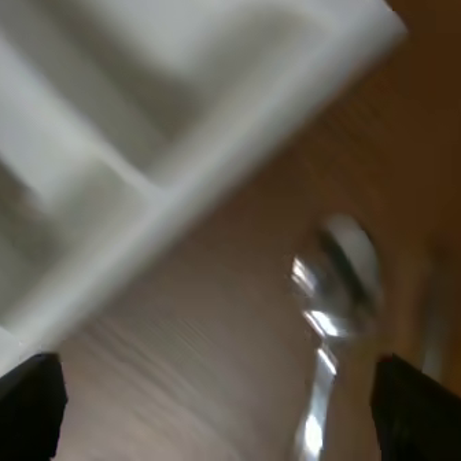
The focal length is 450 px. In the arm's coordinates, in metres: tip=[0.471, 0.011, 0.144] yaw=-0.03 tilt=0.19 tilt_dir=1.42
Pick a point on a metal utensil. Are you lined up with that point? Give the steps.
Metal utensil: at (334, 275)
Where the gripper would land: (208, 208)
Offset right in the image: about 0.071 m
Offset up in the image: about -0.038 m
Image right, in the arm's axes = (cos(yaw), sin(yaw)) = (cos(-0.03), sin(-0.03)) = (1.000, -0.030)
Image up, in the arm's axes = (-sin(yaw), cos(yaw)) = (0.030, 1.000)
Move = offset right * image right + offset up * image up = 0.071 * (1.000, -0.030) + (-0.038) * (0.030, 1.000) = (0.070, -0.040) m
New position = tip + move = (0.471, 0.011) + (0.070, -0.040) = (0.541, -0.029) m
Length of the move = sqrt(0.070^2 + (-0.040)^2) = 0.081 m
Lined up (within 0.02 m)? 0.081 >= 0.02, so no
